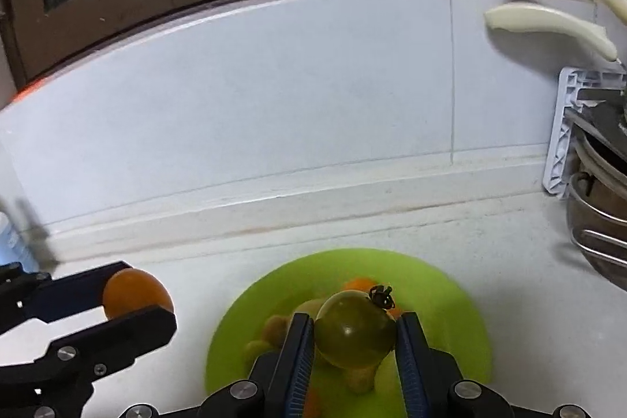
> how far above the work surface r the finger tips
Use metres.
0.14 m
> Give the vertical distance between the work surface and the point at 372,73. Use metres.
0.16 m
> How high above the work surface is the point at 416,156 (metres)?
0.06 m
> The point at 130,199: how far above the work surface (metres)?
0.07 m
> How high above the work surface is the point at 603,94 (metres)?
0.15 m
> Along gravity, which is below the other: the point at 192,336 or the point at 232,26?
The point at 192,336
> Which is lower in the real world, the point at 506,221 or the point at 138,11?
The point at 506,221
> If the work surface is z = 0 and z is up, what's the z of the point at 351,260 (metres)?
0.02 m
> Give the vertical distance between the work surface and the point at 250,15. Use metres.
0.24 m
